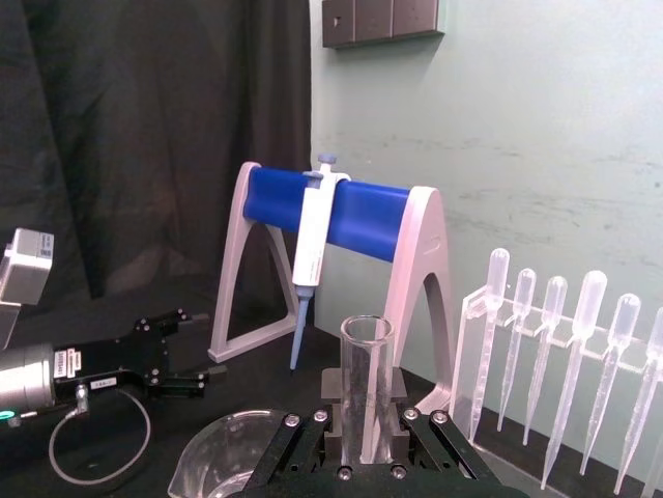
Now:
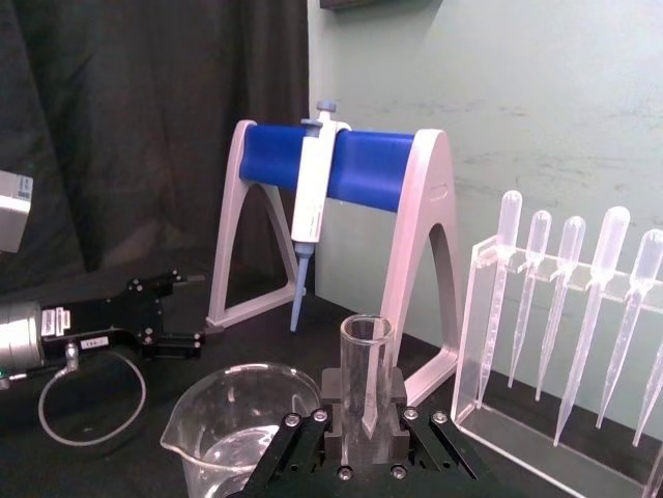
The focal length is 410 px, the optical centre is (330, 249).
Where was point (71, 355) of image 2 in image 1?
[82, 396]
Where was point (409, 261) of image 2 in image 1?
[404, 310]
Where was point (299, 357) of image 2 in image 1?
[301, 390]
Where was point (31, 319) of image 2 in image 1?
[45, 361]
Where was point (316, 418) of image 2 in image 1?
on the gripper
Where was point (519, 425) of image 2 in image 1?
[509, 466]
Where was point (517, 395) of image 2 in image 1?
[506, 436]
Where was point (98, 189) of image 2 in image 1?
[106, 219]
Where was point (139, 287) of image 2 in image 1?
[146, 327]
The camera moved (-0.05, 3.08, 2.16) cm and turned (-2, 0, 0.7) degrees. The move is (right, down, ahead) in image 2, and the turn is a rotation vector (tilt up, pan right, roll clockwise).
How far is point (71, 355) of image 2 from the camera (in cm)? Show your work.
In image 1: (82, 396)
Lens distortion: small
Without the rotation = (82, 396) rotated by (2, 0, -0.7) degrees = (87, 383)
Disparity in y = 383 - 355 = 28 px
Pixels from centre = 383 - 249 = 134 px
Depth = (focal length * move down - pixels from centre * move ahead) / disparity = (410 * 3.08 - 134 * 2.16) / 28 = (1262.8 - 289.44) / 28 = 973.36 / 28 = 34.8 cm
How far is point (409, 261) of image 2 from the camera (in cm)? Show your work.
In image 1: (404, 310)
Lens distortion: small
Without the rotation = (404, 310) rotated by (2, 0, -0.7) degrees = (404, 295)
Disparity in y = 295 - 261 = 34 px
Pixels from centre = 295 - 249 = 46 px
Depth = (focal length * move down - pixels from centre * move ahead) / disparity = (410 * 3.08 - 46 * 2.16) / 34 = (1262.8 - 99.36) / 34 = 1163.44 / 34 = 34.2 cm
